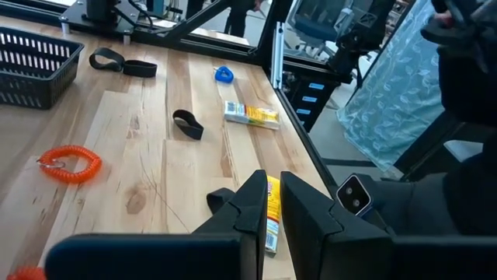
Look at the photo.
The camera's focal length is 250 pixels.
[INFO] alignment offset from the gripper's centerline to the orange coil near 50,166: 8.4 inches left, 2.1 inches down
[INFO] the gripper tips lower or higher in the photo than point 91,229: Higher
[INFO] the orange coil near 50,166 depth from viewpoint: 10.0 inches
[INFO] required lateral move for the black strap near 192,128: Left
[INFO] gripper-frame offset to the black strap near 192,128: 3.6 inches left, 1.9 inches down, 9.5 inches forward
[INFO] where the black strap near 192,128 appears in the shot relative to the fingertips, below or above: Above
